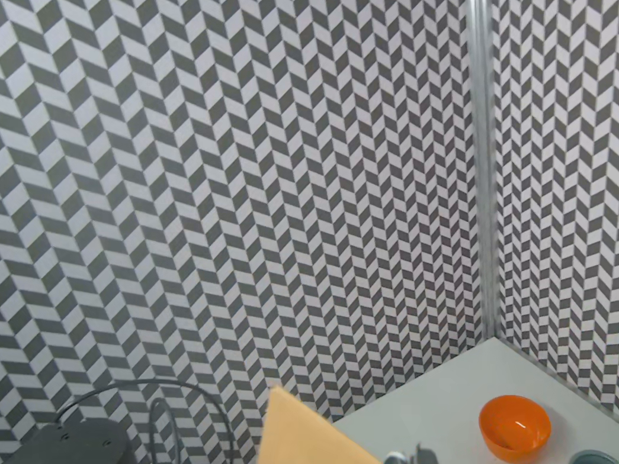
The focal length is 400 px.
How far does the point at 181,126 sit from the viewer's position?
0.597 meters

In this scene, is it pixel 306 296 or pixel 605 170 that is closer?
pixel 605 170

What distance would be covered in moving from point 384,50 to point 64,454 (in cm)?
64.8

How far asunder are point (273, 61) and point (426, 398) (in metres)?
0.623

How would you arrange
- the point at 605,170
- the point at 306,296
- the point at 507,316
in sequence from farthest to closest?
1. the point at 507,316
2. the point at 306,296
3. the point at 605,170

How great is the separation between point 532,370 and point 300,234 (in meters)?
0.537

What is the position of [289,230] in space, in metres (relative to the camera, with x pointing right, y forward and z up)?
(-0.028, 0.691, 0.001)

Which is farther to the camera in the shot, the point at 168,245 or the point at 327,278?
the point at 327,278

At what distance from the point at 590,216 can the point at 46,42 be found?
78.2cm

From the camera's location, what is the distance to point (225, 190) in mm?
638

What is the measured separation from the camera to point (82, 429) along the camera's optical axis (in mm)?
264

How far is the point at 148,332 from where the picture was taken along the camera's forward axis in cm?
65.0

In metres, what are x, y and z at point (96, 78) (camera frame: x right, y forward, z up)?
(-0.261, 0.551, 0.180)

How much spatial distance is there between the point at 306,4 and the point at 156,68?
0.771ft

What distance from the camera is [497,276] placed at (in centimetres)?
83.0

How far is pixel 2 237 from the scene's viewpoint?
0.560 meters

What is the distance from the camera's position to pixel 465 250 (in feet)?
2.780

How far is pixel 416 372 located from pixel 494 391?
196 millimetres

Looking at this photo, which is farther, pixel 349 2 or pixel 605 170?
pixel 349 2

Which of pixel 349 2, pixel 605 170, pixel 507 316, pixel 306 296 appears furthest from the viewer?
pixel 507 316

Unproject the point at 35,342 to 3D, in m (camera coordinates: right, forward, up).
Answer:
(-0.364, 0.602, -0.140)

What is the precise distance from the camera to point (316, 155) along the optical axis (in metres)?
0.677

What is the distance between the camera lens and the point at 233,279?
67.7 centimetres
